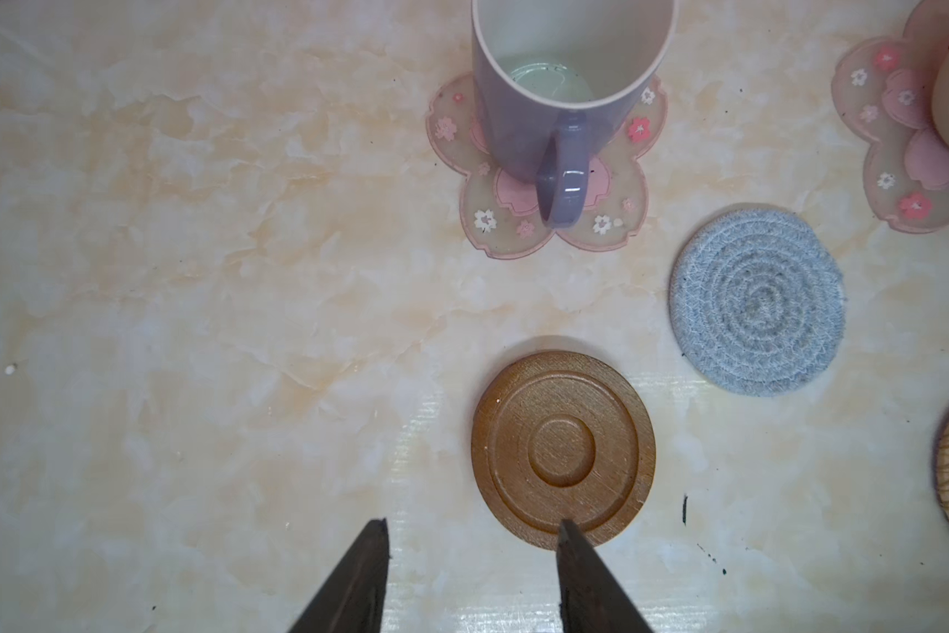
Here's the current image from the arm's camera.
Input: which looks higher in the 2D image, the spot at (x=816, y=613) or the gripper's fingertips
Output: The gripper's fingertips are higher in the 2D image.
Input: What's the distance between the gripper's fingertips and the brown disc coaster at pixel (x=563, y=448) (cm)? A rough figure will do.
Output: The gap is 14 centimetres.
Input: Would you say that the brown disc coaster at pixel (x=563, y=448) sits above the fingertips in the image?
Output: Yes.
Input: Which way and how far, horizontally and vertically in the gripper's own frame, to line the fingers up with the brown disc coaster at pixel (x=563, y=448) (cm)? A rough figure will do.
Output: You'd move 6 centimetres right and 8 centimetres down.
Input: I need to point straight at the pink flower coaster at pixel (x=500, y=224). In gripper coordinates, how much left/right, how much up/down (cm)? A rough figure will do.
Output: Move 2 centimetres right and 3 centimetres up.
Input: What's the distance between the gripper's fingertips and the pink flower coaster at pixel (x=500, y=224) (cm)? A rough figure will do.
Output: The gap is 19 centimetres.
